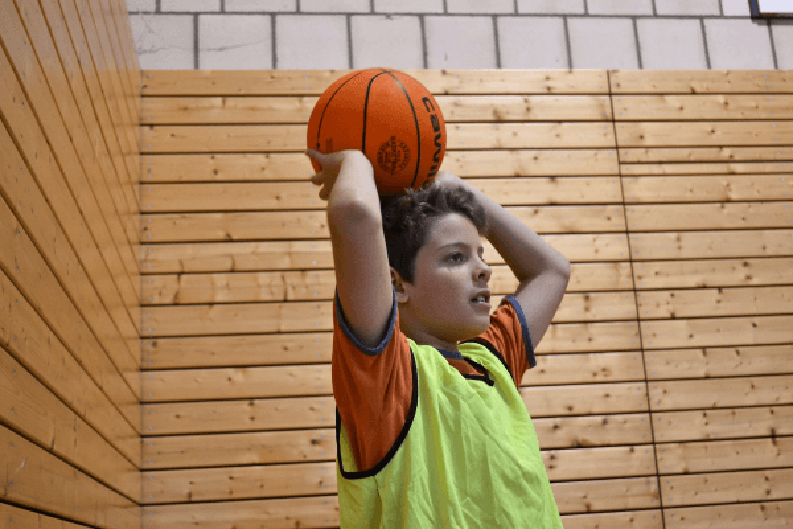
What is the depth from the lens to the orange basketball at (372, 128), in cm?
301.7
